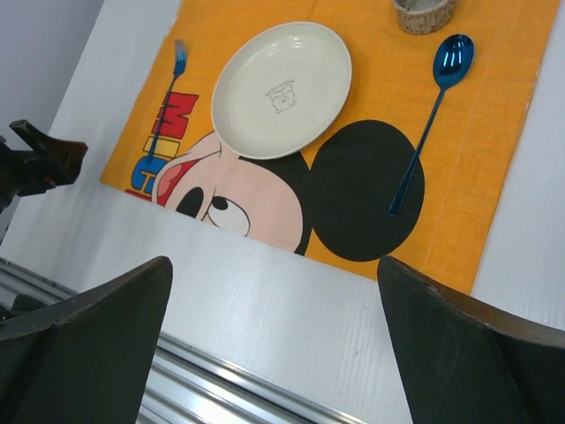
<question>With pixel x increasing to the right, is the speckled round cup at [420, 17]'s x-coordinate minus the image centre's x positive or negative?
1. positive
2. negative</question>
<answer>1.</answer>
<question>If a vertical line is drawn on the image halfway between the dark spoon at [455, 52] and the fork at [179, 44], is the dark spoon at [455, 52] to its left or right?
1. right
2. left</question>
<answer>1.</answer>
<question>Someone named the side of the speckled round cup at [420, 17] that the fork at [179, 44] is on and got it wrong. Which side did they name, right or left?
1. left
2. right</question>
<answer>2.</answer>
